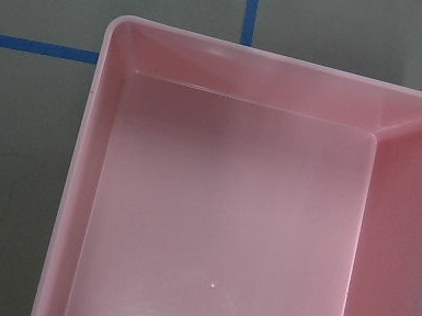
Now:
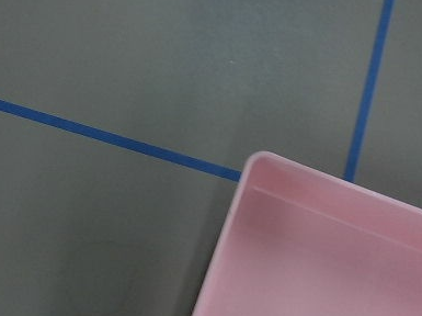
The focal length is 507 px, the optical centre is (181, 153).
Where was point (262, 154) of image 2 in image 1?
[124, 18]
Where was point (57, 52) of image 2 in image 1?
out of view
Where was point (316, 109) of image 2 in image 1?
out of view
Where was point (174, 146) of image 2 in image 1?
[45, 36]
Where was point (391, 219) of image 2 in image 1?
[285, 84]
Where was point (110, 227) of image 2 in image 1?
out of view
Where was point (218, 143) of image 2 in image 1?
[95, 26]
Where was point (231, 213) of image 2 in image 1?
[95, 92]
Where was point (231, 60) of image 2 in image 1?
out of view
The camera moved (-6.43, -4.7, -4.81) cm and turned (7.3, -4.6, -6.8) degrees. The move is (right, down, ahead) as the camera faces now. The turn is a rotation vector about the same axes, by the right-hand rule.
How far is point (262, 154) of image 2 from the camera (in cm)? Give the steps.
Match in image 1: (124, 18)
Lens distortion: small
Without the rotation = (124, 18) rotated by (-7.3, 4.6, 6.8) degrees = (178, 82)
Disparity in x = 178 - 262 = -84 px
Pixels from centre = 178 - 181 = -3 px
Depth = (focal length × move right - pixels from centre × move ahead) / disparity = (507 × (-6.43) - (-3) × (-4.81)) / (-84) = (-3260.01 - 14.43) / (-84) = -3274.44 / (-84) = 39.0 cm
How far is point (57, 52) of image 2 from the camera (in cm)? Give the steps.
Match in image 1: out of view, so can't triangulate
Depth ≈ 50.6 cm
